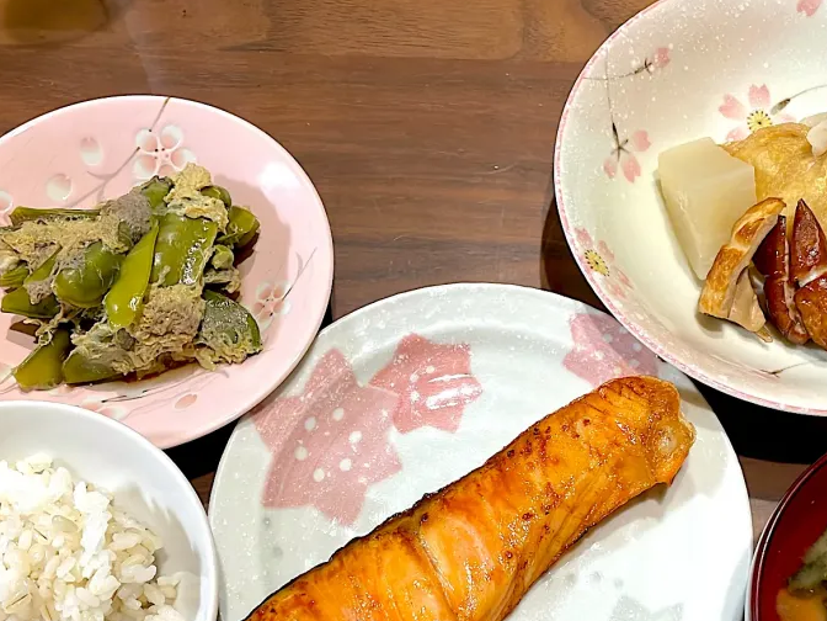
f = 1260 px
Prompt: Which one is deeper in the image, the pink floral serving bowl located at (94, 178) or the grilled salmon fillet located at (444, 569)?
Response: the pink floral serving bowl

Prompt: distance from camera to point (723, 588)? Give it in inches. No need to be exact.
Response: approx. 16 inches

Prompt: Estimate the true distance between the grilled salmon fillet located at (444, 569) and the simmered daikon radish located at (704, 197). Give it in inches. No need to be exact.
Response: approx. 6 inches

